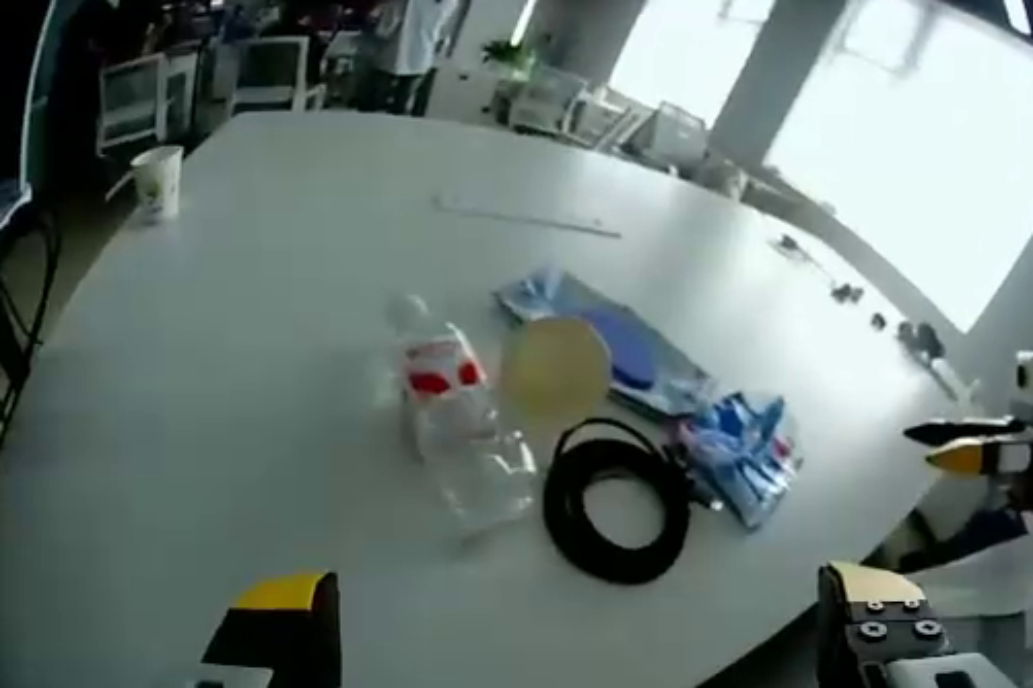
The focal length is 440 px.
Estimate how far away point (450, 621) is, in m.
0.20
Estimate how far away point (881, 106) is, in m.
1.64
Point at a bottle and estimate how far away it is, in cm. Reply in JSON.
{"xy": [479, 460], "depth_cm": 26.0}
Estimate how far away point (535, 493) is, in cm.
27.7
